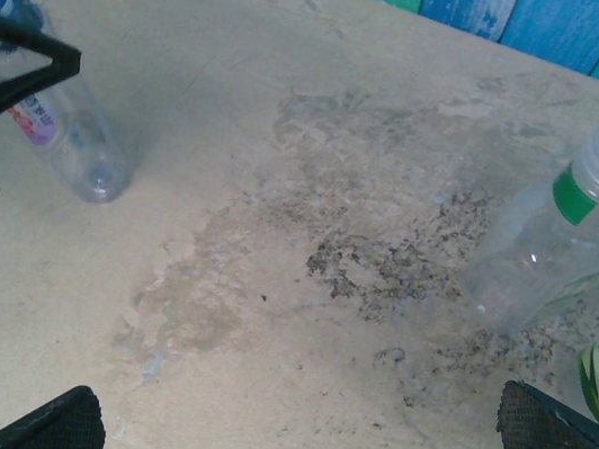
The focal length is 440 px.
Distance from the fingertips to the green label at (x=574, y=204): eighteen centimetres.
